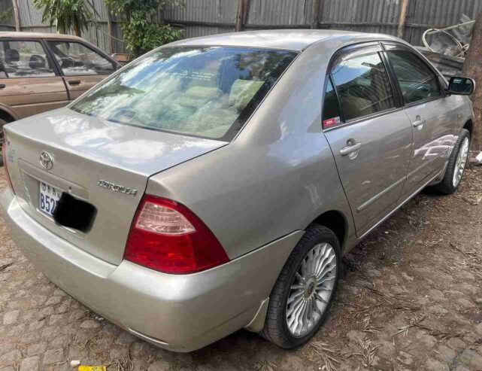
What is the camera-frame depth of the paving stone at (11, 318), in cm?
251.4
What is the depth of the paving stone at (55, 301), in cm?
266.0
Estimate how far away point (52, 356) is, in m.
2.221
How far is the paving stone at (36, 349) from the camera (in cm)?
226.4
